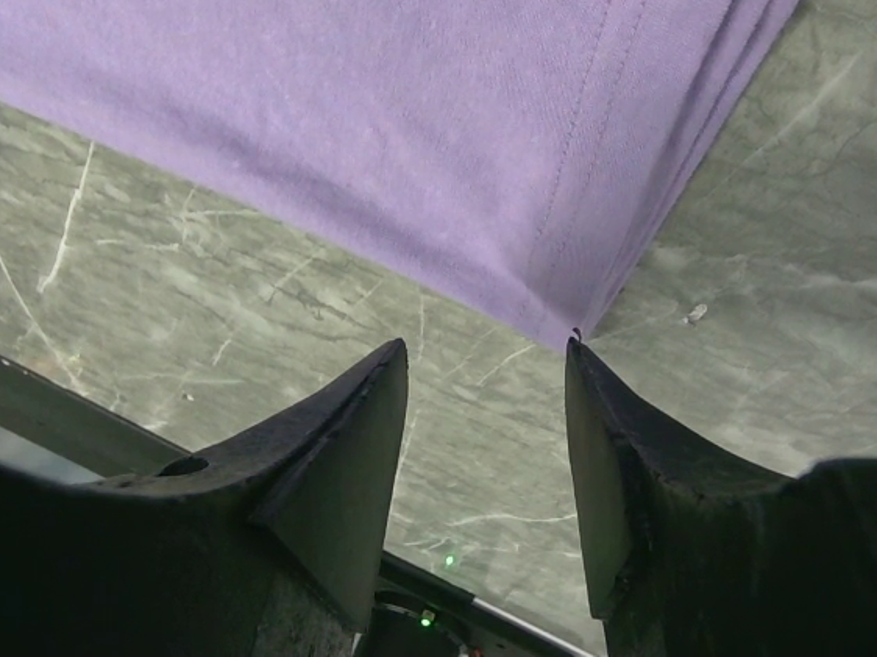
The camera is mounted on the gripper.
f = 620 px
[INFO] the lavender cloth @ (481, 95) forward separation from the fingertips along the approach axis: 43 mm.
